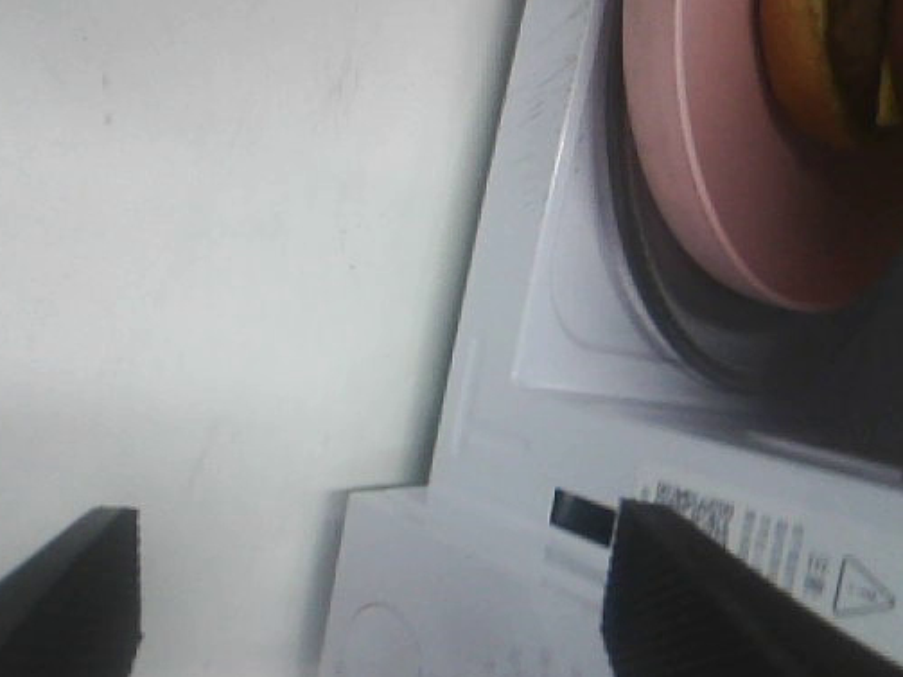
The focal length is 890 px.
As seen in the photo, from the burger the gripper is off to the left.
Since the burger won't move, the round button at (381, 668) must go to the right in the image to meet it.
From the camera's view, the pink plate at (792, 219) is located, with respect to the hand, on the right.
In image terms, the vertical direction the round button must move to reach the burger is up.
